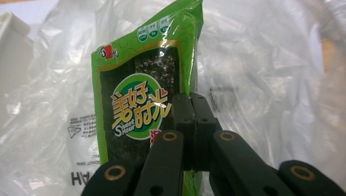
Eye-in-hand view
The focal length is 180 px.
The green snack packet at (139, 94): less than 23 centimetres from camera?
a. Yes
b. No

a. Yes

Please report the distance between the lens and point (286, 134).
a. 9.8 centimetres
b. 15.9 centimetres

b. 15.9 centimetres

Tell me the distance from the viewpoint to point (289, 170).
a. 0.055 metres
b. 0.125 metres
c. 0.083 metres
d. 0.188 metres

a. 0.055 metres

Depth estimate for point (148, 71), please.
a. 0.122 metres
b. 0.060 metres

a. 0.122 metres

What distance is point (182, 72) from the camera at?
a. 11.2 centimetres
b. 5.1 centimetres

a. 11.2 centimetres

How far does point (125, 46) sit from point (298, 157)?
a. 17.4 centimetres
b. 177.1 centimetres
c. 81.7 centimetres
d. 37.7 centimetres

a. 17.4 centimetres

